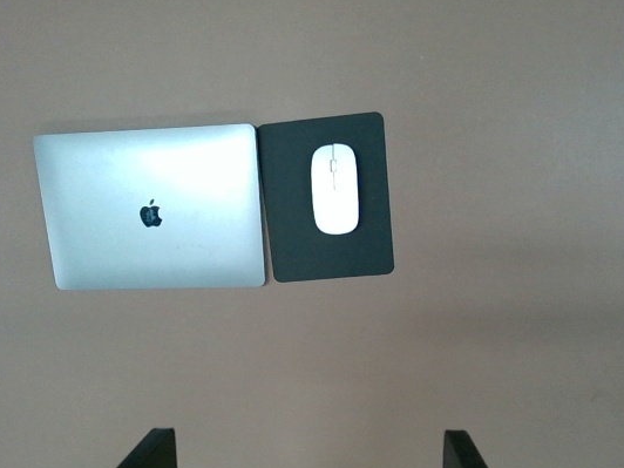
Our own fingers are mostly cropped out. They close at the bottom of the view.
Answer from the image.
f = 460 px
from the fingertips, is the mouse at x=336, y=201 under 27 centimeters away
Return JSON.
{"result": false}

